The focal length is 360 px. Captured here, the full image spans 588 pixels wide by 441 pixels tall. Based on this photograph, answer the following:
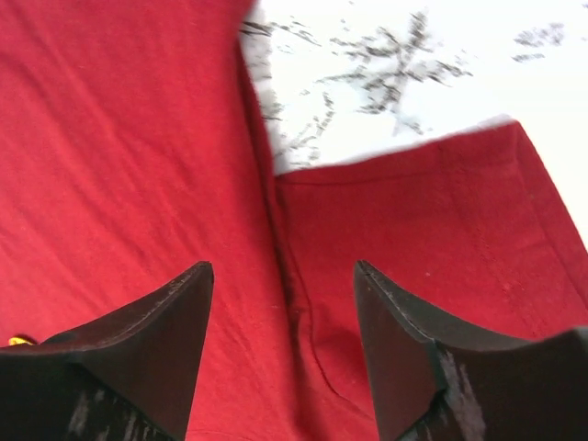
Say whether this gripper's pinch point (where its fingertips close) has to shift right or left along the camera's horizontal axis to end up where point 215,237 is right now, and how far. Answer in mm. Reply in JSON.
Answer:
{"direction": "left", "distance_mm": 39}

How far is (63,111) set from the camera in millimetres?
194

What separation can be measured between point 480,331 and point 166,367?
0.08 m

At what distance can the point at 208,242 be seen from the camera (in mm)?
202

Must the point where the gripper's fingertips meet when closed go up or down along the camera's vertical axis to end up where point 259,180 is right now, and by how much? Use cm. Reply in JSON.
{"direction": "up", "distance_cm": 4.0}

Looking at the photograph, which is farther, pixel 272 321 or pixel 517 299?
pixel 272 321

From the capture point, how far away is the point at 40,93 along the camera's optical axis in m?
0.19

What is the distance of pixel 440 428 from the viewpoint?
0.222ft

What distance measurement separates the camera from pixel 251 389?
0.850 ft

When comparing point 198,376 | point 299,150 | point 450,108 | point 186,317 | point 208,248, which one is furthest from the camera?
point 198,376

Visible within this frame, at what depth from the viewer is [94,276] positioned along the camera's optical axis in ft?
0.83

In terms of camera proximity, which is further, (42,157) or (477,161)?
(42,157)

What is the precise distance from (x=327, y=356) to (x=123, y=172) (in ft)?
0.52

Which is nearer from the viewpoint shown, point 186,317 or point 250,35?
point 186,317

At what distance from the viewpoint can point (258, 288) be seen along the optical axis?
0.678 ft

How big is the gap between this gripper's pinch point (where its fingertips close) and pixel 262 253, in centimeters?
4.7

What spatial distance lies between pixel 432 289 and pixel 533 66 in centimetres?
10.4

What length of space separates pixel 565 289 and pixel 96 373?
180 mm

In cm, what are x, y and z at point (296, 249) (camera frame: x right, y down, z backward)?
(0.0, 1.4, -19.1)

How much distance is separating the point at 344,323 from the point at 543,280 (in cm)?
9.8

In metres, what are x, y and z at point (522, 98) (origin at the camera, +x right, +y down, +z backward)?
(0.082, -0.045, -0.130)

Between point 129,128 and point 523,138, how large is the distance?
0.18 meters

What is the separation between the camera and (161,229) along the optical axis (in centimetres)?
21.1

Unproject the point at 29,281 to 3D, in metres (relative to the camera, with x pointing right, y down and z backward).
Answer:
(-0.213, 0.047, -0.285)

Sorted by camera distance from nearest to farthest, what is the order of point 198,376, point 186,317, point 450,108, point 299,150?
point 186,317 → point 450,108 → point 299,150 → point 198,376

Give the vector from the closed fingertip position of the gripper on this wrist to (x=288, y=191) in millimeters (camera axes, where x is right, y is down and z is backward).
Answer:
(2, -35, -28)

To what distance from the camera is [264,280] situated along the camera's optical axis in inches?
7.97
